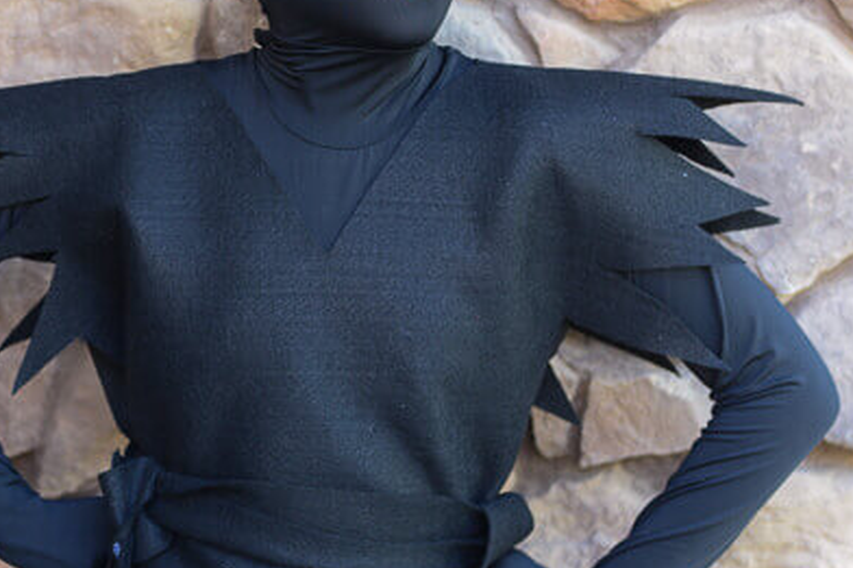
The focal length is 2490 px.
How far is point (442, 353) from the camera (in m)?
1.512
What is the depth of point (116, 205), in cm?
155.6
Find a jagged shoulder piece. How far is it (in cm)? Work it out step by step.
Location: (638, 203)
Edges: (573, 416), (651, 77)
Span in pixels = sqrt((651 - 573)^2 + (416 - 77)^2) = 348 px
True span: about 21.4 cm
Depth = focal length * true span / span in pixels = 2490 * 21.4 / 348 = 153.1 cm
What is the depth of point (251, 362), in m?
1.514
